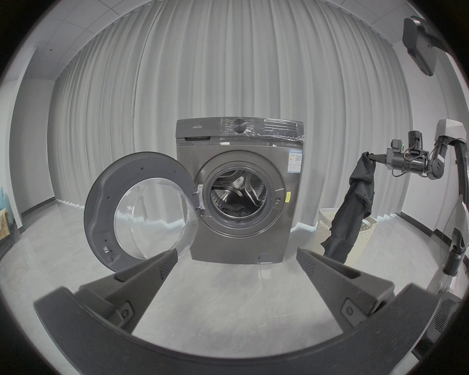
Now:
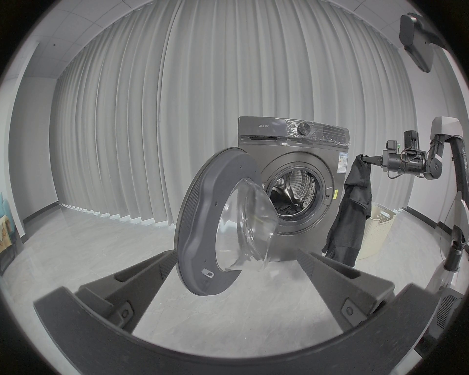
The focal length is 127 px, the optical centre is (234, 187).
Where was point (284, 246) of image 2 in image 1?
[234, 249]
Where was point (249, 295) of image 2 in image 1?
[191, 293]
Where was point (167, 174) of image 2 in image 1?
hidden
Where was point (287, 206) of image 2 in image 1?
[242, 208]
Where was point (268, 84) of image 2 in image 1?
[232, 83]
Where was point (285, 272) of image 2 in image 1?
[236, 276]
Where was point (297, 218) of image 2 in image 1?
[247, 220]
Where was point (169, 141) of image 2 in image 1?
[141, 144]
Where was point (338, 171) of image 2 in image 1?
[289, 170]
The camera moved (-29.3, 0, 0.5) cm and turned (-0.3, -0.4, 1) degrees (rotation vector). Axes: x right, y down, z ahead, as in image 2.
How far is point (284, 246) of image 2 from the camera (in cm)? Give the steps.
In image 1: (234, 249)
Lens distortion: too large to triangulate
Depth by eye: about 69.6 cm
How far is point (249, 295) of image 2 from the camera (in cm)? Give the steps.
In image 1: (191, 293)
Lens distortion: too large to triangulate
Depth by eye: about 53.5 cm
